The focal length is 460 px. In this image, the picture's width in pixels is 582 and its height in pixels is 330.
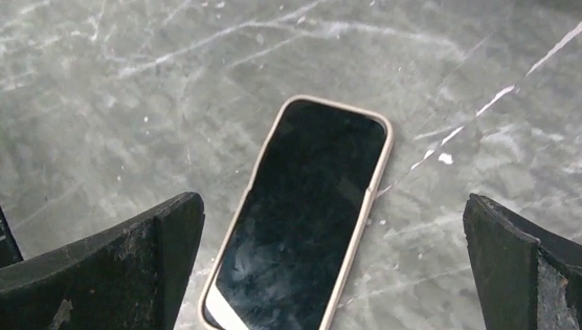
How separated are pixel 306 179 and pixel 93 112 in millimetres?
177

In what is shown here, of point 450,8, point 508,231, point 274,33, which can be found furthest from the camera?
point 274,33

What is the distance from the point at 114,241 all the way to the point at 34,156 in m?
0.288

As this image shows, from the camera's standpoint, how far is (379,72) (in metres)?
0.296

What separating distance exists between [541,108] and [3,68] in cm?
40.5

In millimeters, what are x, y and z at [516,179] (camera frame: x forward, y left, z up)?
(250, -131, -9)

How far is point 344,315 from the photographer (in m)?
0.256

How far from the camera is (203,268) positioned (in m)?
0.289

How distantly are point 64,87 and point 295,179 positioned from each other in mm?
207

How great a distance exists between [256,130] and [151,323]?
19.9cm

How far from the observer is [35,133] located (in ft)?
1.180

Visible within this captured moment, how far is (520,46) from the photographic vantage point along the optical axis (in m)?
0.273

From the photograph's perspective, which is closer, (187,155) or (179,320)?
(179,320)

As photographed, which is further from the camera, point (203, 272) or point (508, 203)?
point (203, 272)

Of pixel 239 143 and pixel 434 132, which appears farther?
pixel 239 143

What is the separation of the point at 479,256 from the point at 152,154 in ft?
0.822

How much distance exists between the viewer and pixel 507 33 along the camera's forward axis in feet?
0.913

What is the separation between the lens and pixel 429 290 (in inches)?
9.68

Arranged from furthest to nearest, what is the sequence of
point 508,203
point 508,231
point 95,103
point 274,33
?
point 95,103 > point 274,33 > point 508,203 > point 508,231

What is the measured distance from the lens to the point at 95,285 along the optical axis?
3.74 inches

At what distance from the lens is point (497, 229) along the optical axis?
0.109 m

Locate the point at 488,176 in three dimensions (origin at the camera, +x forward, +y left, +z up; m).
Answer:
(0.255, -0.116, -0.007)

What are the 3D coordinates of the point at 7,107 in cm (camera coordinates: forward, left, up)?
(37.5, 21.5, 4.5)
